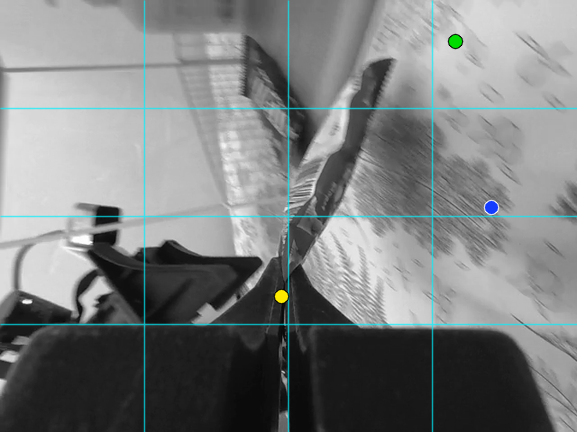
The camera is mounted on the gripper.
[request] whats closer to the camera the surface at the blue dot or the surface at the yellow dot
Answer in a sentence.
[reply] The surface at the yellow dot is closer.
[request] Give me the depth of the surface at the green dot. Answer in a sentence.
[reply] It's roughly 15.2 cm from the lens.
